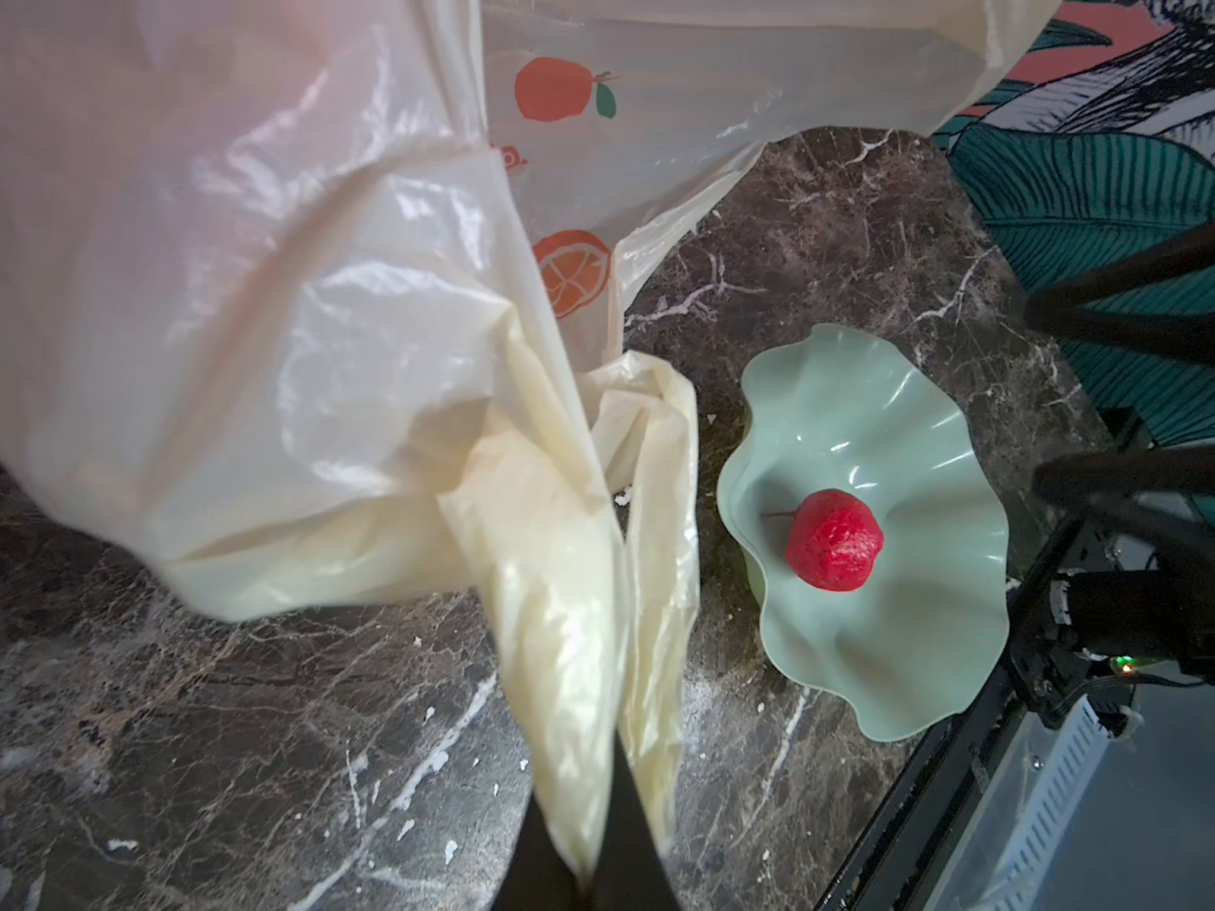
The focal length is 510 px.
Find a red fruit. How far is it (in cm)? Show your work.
Pixel: (837, 539)
Opposite edges: (813, 586), (853, 496)
Apparent span = √((853 - 813)² + (586 - 496)²) = 98 px
Physical span ≈ 5.5 cm
Depth = focal length · physical span / apparent span = 510 · 5.5 / 98 = 28.6 cm
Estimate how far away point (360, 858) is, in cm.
22.1
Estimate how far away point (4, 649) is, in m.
0.195
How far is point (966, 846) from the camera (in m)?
0.342
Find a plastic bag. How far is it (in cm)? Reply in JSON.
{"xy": [214, 286], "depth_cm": 5.6}
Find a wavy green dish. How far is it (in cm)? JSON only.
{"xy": [858, 425], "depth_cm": 36.8}
